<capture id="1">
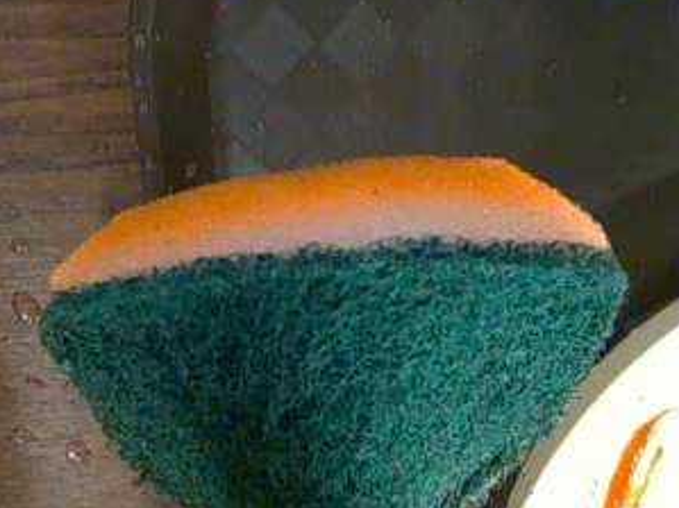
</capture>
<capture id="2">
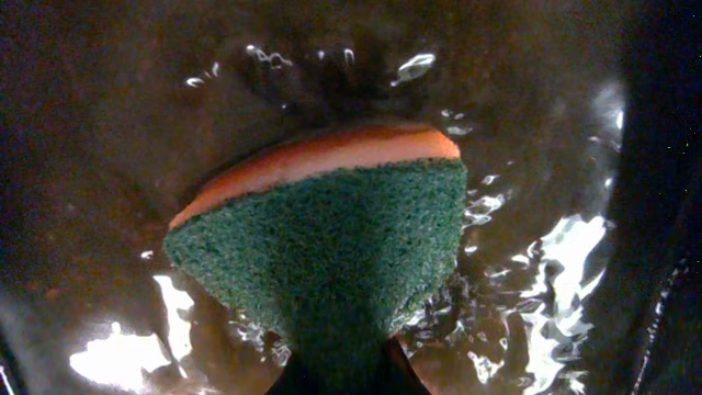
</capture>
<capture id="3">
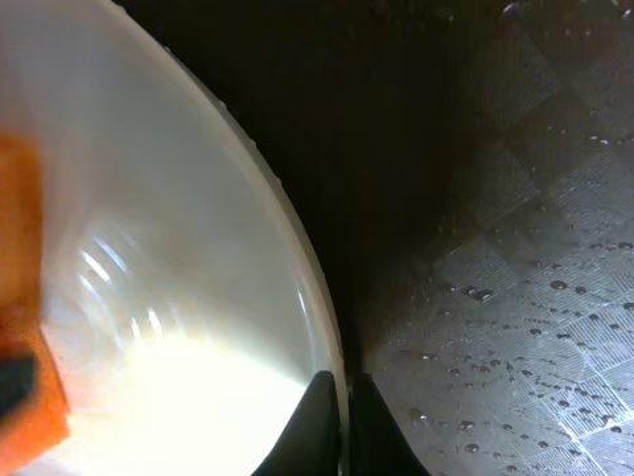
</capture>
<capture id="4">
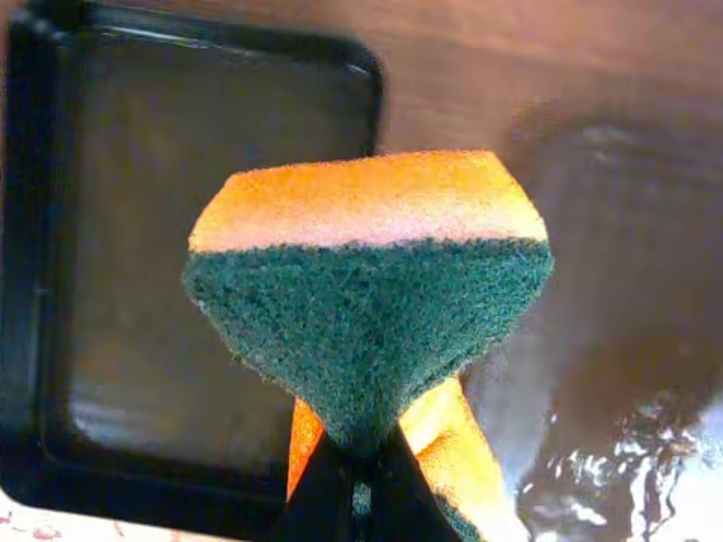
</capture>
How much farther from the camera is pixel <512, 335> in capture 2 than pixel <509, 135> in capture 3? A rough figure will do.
29 mm.

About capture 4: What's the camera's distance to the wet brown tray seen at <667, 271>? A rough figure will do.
281 mm.

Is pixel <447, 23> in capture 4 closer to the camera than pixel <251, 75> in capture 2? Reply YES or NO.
NO.

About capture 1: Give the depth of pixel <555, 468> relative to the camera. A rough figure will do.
184 mm.

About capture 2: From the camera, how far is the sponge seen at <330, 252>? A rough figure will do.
75 mm.

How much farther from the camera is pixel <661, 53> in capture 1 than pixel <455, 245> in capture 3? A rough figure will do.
80 mm.

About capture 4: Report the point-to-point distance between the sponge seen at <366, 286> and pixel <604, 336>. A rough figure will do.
264 mm.

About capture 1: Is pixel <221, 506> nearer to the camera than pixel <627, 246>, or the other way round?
Pixel <221, 506>.

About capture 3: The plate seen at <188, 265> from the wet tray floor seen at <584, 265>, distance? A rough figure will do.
87 mm.

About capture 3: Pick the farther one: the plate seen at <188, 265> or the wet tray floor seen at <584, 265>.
The plate.

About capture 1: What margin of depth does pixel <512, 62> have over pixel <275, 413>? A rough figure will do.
94 mm.

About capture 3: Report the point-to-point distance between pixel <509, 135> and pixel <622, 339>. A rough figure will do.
47 mm.

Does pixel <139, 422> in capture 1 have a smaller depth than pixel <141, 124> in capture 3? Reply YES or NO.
YES.

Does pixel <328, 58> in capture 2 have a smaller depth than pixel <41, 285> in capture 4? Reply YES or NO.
YES.

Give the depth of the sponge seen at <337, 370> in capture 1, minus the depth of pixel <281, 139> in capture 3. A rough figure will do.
-22 mm.

